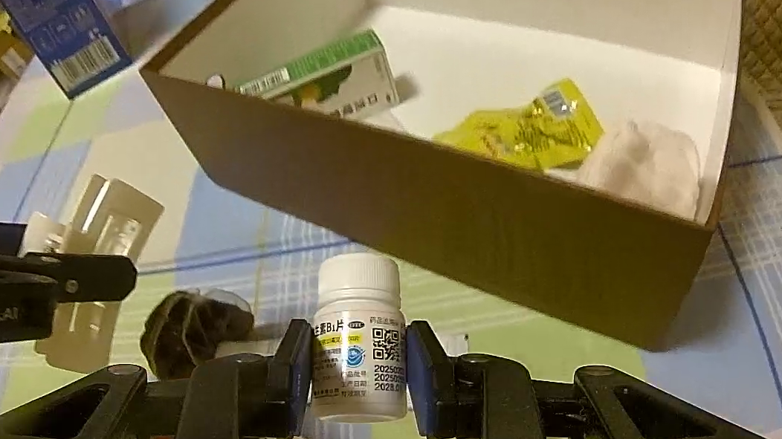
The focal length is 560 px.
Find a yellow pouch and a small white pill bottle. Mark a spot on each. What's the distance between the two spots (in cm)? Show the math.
Yellow pouch: at (555, 131), depth ≈ 34.6 cm
Small white pill bottle: at (357, 319), depth ≈ 13.2 cm
Offset across the image ≈ 14.8 cm
Depth offset = 34.6 - 13.2 = 21.4 cm
Distance = √(offset across the image² + depth offset²) = √(14.8² + 21.4²) = 26.0 cm
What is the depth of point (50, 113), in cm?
57.9
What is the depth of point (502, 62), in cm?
42.3
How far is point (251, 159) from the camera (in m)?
0.34
